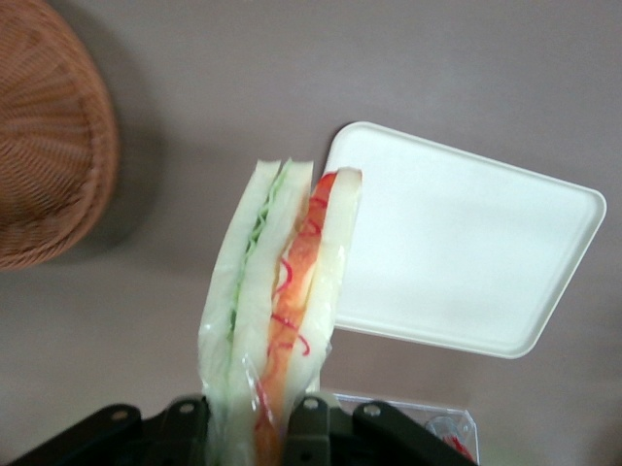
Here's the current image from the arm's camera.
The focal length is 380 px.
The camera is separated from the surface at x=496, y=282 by 52.1 cm.
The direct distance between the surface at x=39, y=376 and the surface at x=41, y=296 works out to 12.5 cm.
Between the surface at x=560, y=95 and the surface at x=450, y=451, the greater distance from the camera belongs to the surface at x=560, y=95.
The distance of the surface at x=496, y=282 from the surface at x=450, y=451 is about 47.7 cm.
